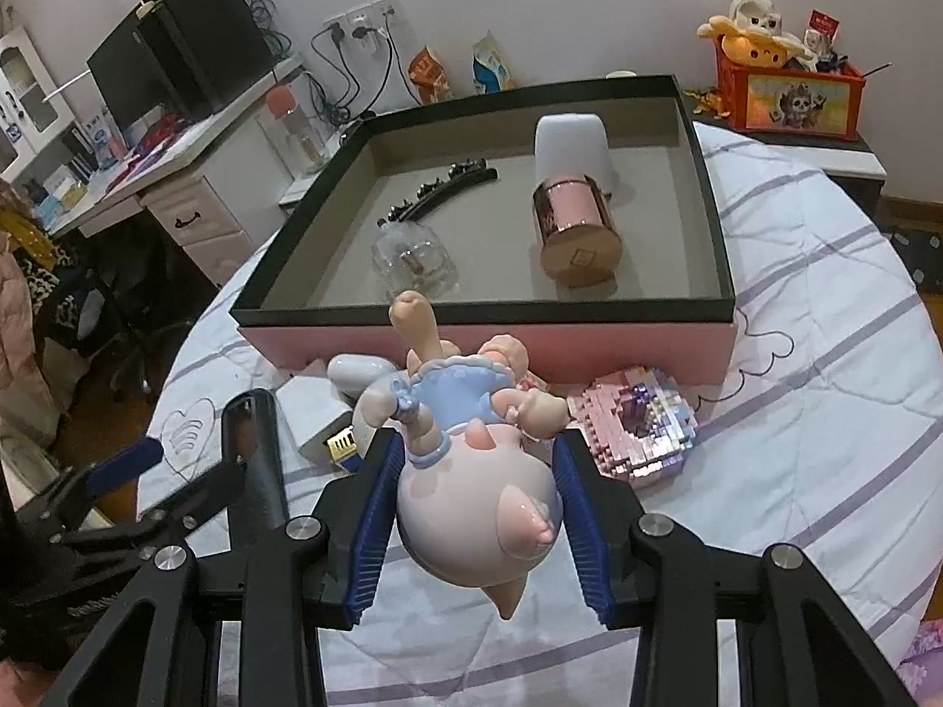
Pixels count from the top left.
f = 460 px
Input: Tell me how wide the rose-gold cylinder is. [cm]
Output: About 4 centimeters across.
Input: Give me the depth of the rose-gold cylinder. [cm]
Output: I'd estimate 23 centimeters.
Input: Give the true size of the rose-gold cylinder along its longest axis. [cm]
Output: Best guess, 6 centimeters.
